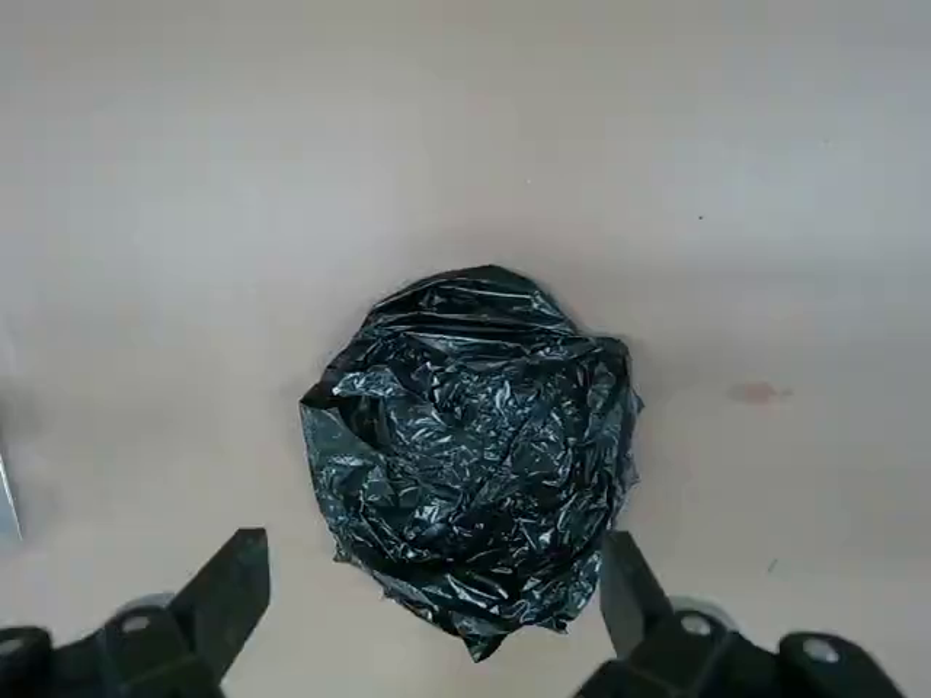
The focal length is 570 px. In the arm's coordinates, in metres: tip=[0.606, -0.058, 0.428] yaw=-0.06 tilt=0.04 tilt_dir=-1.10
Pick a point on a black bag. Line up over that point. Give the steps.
Black bag: pixel (470, 422)
Where the gripper would land: (458, 345)
Gap right in the picture ≈ 0.012 m
Gap up in the picture ≈ -0.082 m
Picture right, in the arm's axes = (cos(yaw), sin(yaw)) = (cos(-0.06), sin(-0.06)) = (0.998, -0.060)
Picture up, in the arm's axes = (-sin(yaw), cos(yaw)) = (0.060, 0.998)
Move = gap right × picture right + gap up × picture up = 0.012 × (0.998, -0.060) + (-0.082) × (0.060, 0.998) = (0.007, -0.083) m
Target = tip + move = (0.606, -0.058) + (0.007, -0.083) = (0.613, -0.141) m
Length of the move = √(0.007² + (-0.083)²) = 0.083 m
Already lined up (within 0.02 m)? 0.083 ≥ 0.02, so no
